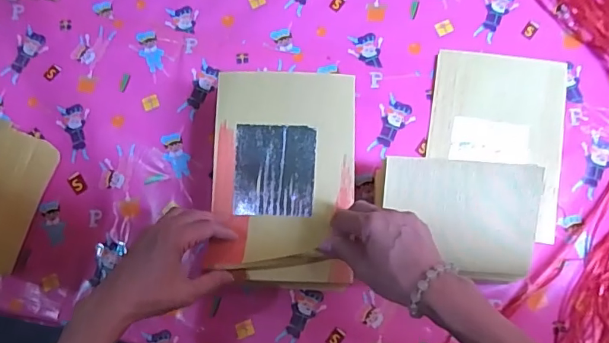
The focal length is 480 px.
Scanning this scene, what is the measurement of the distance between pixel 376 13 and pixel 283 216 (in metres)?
0.310

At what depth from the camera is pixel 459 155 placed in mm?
608

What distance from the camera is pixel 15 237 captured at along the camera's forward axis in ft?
1.783

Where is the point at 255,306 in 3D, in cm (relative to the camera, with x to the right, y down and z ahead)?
(-6.0, 16.3, 56.9)

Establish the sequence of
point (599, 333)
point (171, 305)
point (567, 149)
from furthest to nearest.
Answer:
point (567, 149)
point (599, 333)
point (171, 305)

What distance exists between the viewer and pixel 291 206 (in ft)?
1.711

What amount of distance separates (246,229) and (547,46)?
45.1cm

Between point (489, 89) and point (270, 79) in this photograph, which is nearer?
point (270, 79)

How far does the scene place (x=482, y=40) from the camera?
63.5cm

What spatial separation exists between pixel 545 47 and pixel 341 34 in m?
0.262

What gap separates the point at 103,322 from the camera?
0.383 metres

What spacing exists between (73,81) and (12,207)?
0.624 ft

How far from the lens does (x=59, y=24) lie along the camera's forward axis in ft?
2.092

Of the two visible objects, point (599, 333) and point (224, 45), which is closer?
point (599, 333)

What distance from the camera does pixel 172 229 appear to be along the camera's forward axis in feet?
1.434

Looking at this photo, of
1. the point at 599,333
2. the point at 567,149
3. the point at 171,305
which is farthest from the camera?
the point at 567,149

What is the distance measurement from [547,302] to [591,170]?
17.0 cm

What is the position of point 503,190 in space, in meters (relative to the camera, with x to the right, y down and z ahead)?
(0.204, 0.020, 0.500)

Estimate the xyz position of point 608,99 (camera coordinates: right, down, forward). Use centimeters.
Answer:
(37.9, -8.8, 61.6)

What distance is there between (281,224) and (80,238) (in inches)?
10.50

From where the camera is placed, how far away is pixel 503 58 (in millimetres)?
631

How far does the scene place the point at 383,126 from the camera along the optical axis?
24.11 inches
